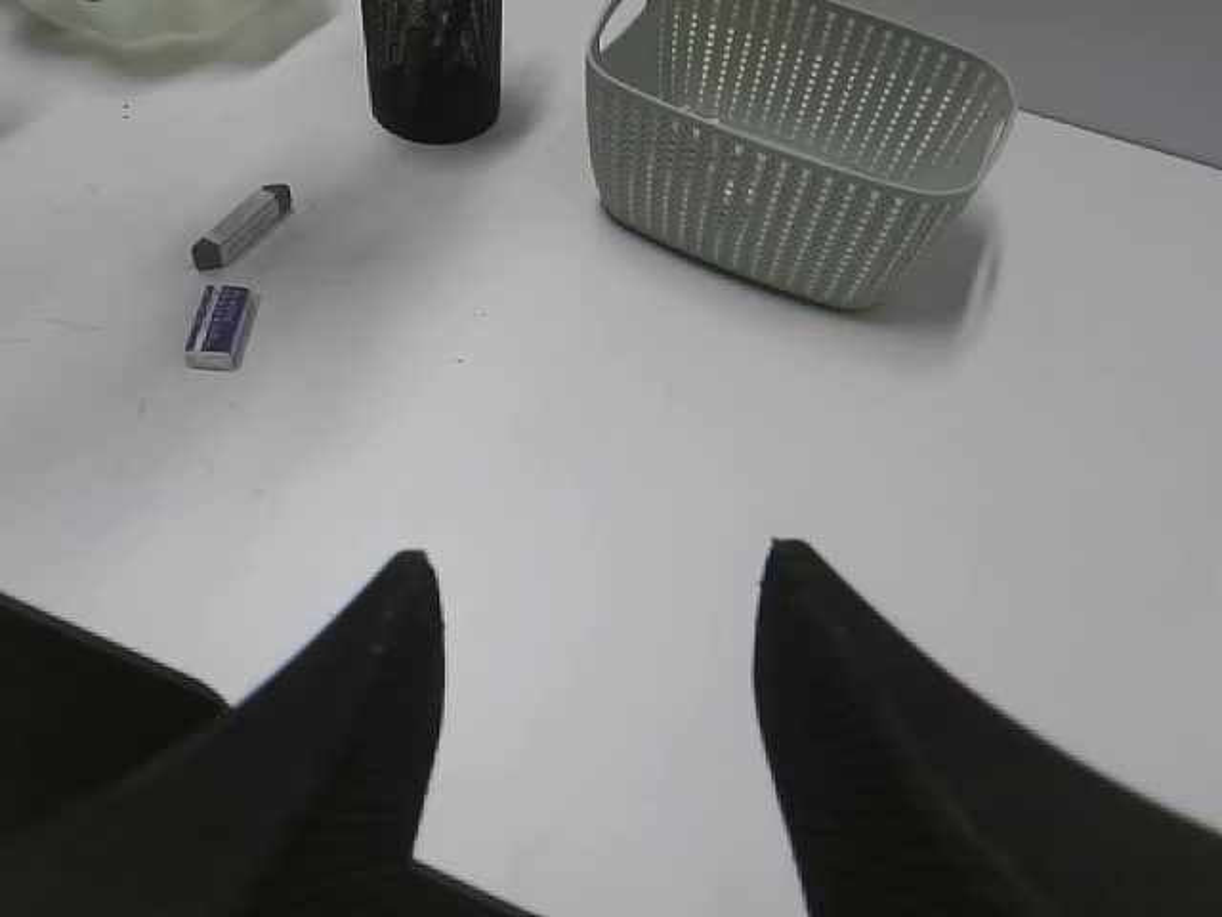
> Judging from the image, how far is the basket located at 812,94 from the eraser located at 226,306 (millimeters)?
349 millimeters
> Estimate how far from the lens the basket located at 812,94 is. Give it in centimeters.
55.7 centimeters
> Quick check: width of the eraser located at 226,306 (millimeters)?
24 millimeters
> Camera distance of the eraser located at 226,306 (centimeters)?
44.1 centimeters
